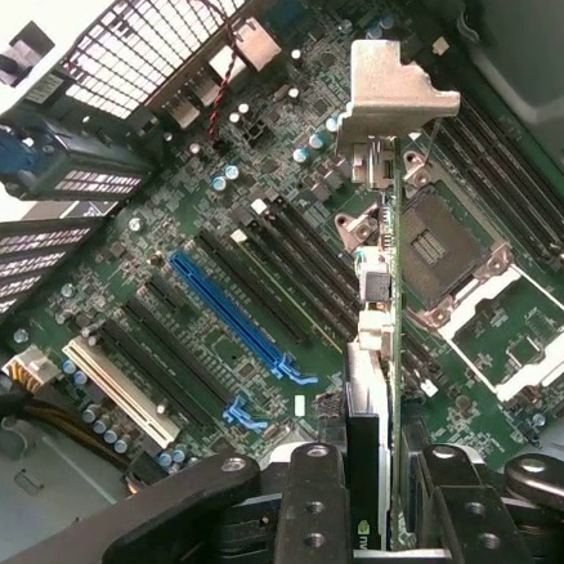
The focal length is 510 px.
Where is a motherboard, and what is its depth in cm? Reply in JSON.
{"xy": [210, 303], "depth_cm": 30.6}
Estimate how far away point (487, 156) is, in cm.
30.5
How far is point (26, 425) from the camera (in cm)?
27.7
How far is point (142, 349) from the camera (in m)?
0.31
